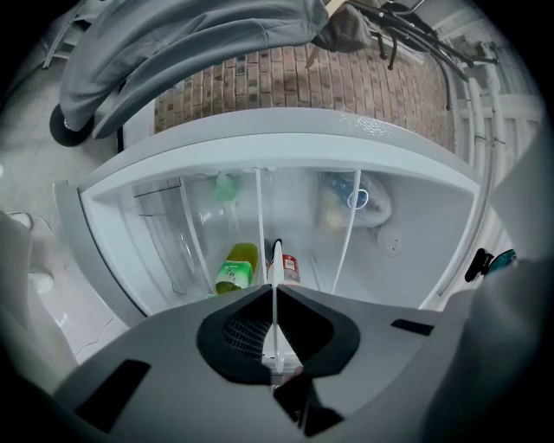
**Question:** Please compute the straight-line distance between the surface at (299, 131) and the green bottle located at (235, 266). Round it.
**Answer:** 43 cm.

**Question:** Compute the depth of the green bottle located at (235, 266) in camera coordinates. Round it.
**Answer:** 42 cm.

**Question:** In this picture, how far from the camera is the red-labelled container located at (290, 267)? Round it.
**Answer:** 40 cm.

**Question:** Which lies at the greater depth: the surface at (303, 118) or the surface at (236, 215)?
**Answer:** The surface at (236, 215).

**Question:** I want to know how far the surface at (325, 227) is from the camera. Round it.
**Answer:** 49 cm.

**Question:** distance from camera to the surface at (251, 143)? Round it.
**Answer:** 9 cm.

